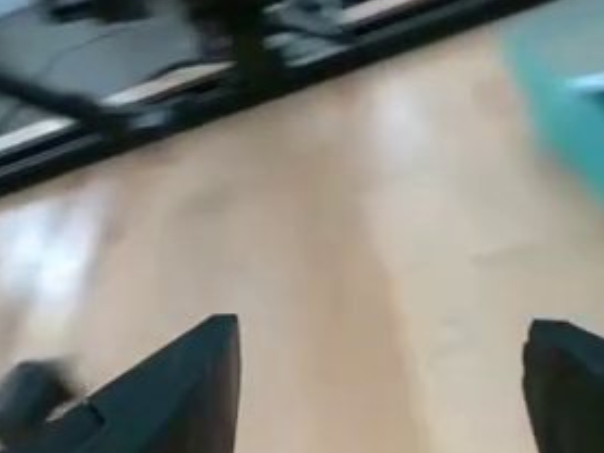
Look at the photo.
**Question:** Depth to pixel (585, 116), please. Report lengths in cm.
**Answer:** 33.1 centimeters

**Question:** So how far away from us is pixel (369, 366) in this picture in cm?
**Answer:** 32.1 centimeters

**Question:** how far pixel (585, 116) from pixel (94, 147)
Report lengths in cm.
**Answer:** 44.7 centimeters

**Question:** please estimate depth for pixel (511, 147)
Report lengths in cm.
**Answer:** 42.9 centimeters

